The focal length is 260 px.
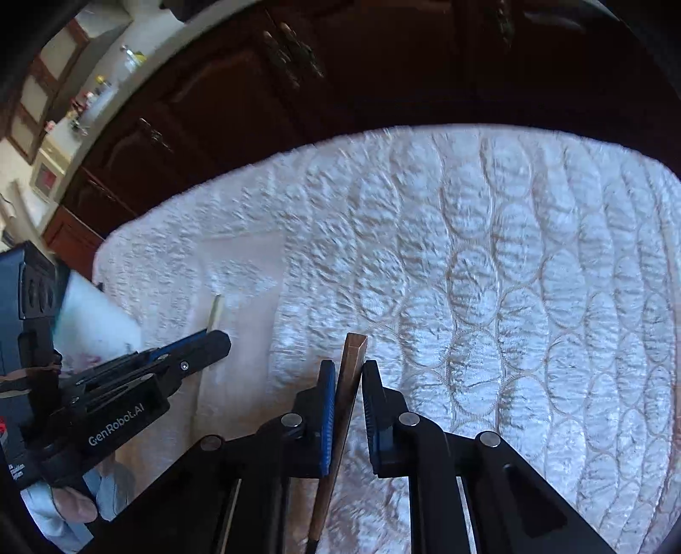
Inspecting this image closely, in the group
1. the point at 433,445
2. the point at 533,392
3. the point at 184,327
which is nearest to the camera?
the point at 433,445

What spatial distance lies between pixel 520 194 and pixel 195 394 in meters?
0.259

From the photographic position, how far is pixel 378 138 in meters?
0.142

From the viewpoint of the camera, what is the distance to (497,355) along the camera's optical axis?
11.9cm

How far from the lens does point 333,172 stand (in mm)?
152

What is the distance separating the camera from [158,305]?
0.755ft

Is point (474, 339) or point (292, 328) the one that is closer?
point (474, 339)

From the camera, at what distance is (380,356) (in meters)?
0.142

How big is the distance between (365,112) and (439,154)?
452 mm

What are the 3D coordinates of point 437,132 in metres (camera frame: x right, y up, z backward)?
(0.059, 0.105, -0.130)

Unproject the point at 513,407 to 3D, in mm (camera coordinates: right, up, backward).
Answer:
(88, -54, -107)

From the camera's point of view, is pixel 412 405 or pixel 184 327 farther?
pixel 184 327

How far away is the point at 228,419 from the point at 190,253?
0.489 ft

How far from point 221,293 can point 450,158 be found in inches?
7.48

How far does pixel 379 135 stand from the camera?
0.143 m

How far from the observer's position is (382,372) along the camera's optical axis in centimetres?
13.8

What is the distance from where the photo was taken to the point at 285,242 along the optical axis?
6.78 inches

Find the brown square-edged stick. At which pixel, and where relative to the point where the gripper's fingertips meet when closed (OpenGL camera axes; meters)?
(350,366), offset (0.003, 0.008, 0.014)
